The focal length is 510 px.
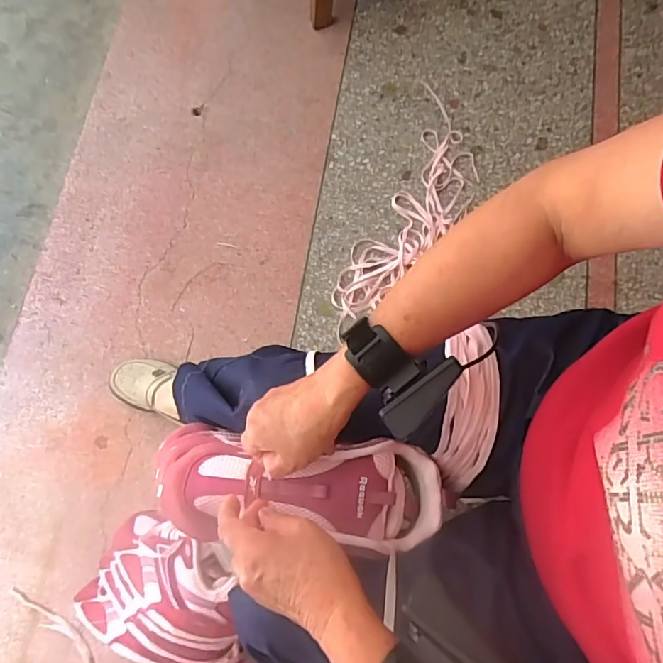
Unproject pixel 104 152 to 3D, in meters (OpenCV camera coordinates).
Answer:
(-0.495, -0.390, 1.124)

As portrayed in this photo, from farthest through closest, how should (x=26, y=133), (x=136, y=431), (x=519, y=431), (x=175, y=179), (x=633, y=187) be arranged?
(x=26, y=133) → (x=175, y=179) → (x=136, y=431) → (x=519, y=431) → (x=633, y=187)

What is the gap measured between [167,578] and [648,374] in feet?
1.872

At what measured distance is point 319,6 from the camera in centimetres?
118.1

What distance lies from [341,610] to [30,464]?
0.796 meters

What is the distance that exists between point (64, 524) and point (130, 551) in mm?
257

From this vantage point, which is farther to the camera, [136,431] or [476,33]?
[476,33]

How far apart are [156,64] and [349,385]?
3.749 feet

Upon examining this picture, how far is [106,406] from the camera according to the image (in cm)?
93.4

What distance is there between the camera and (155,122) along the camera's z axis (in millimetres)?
1144

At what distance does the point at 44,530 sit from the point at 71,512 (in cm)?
5.4

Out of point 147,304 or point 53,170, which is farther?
point 53,170

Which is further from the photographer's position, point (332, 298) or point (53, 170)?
point (53, 170)

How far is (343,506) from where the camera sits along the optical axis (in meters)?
0.438

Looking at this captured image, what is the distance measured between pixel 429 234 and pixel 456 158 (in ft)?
0.621

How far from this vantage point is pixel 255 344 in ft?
3.136

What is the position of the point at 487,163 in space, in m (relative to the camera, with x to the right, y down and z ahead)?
(0.328, -0.354, 1.085)

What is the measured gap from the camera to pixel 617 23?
4.186 ft

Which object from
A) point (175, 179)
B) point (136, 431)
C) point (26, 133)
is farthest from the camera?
point (26, 133)

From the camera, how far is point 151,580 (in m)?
0.643

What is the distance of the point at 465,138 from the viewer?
111.1 centimetres

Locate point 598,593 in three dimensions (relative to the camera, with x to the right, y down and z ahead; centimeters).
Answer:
(16.3, 16.0, 31.3)

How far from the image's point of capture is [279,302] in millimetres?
978
